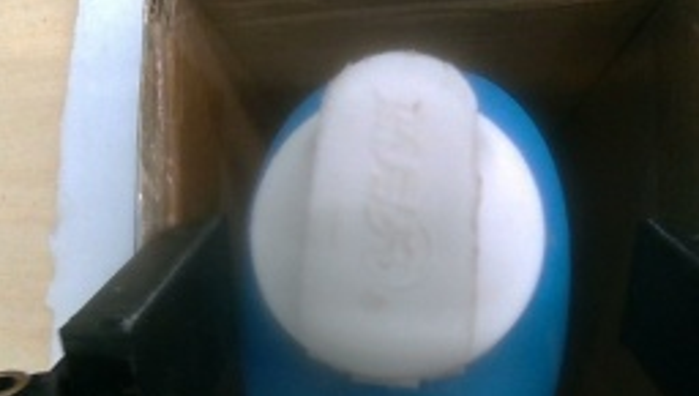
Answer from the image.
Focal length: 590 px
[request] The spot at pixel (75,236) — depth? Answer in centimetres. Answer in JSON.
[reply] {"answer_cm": 28.8}
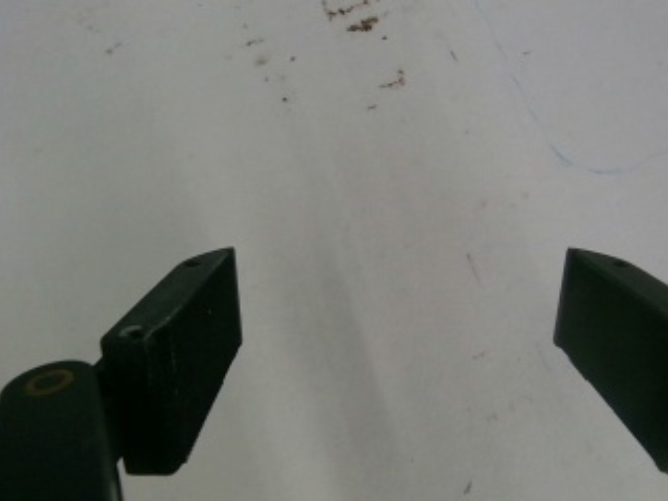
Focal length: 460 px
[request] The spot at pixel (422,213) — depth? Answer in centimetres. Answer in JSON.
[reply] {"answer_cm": 21.1}
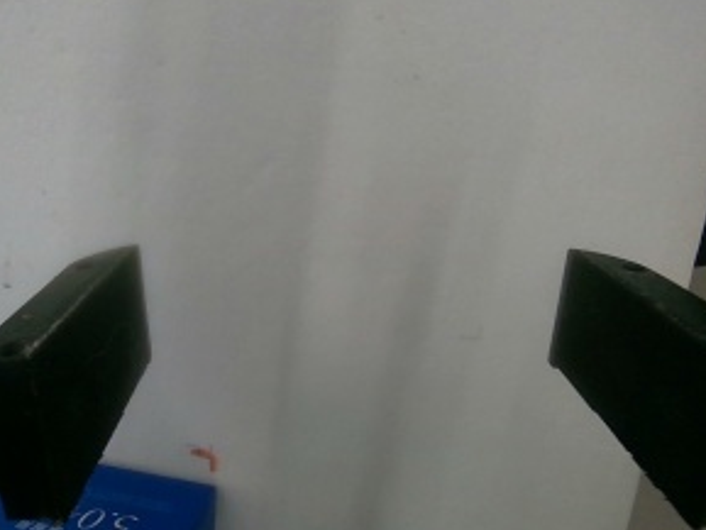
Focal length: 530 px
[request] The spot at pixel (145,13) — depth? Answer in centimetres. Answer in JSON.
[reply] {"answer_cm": 15.6}
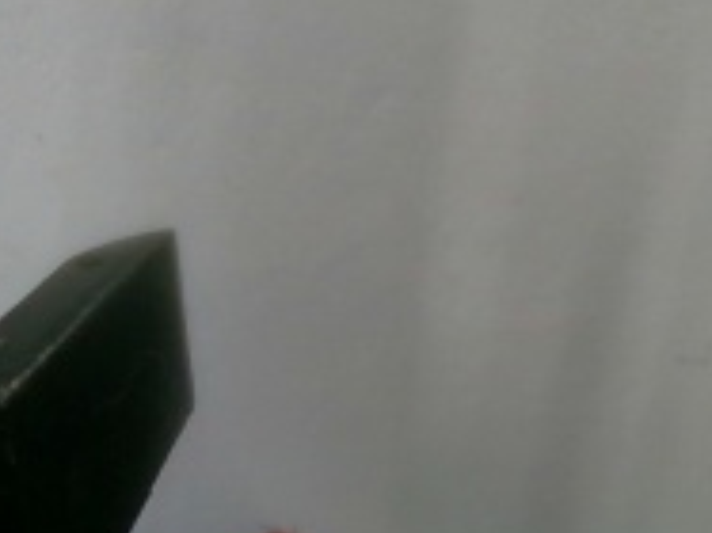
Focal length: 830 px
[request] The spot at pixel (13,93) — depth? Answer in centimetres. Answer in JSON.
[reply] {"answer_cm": 18.6}
